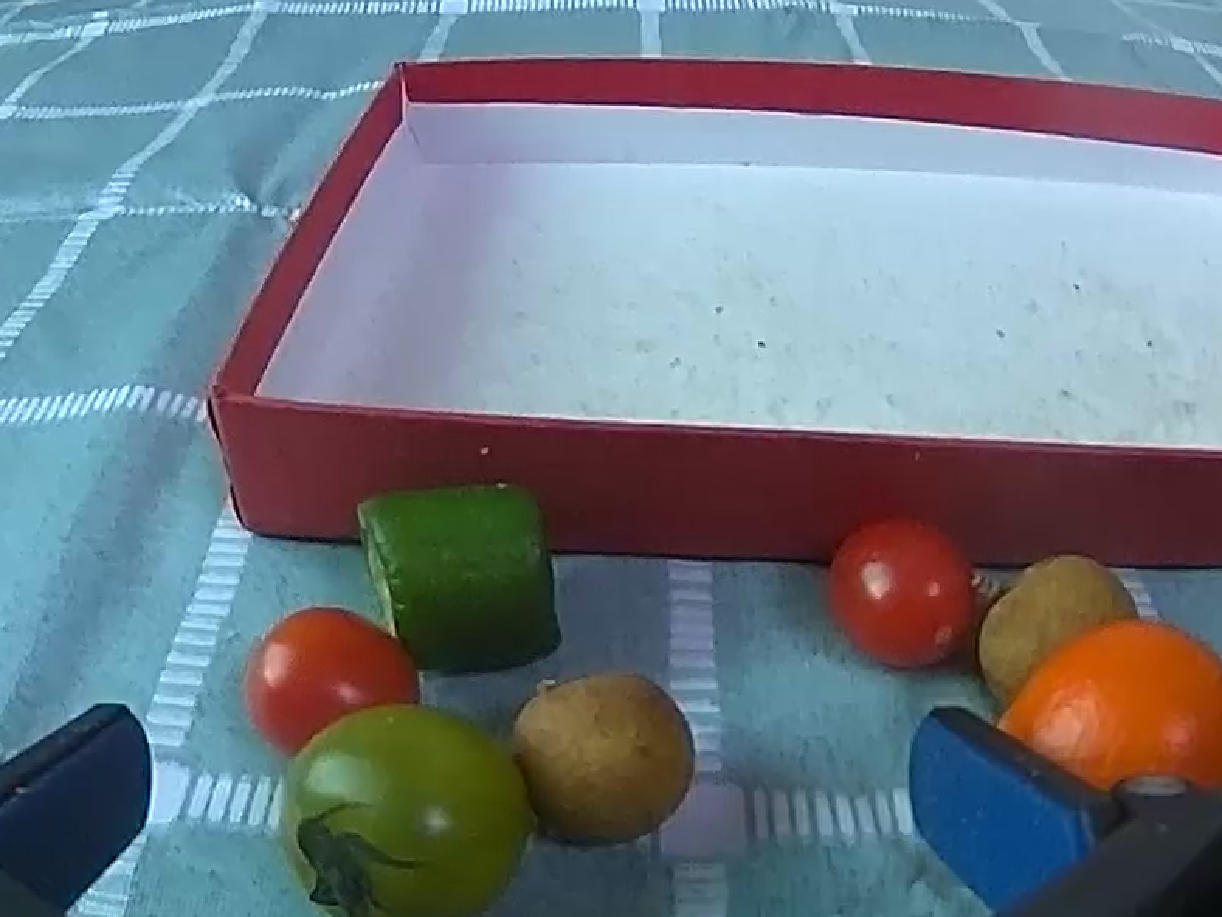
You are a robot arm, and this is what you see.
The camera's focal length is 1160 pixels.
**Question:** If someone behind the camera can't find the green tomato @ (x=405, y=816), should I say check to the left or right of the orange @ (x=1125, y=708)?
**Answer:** Left.

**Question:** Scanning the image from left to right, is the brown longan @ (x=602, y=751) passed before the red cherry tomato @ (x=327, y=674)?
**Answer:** No.

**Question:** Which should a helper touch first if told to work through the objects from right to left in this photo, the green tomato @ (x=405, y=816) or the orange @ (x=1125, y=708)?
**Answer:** The orange.

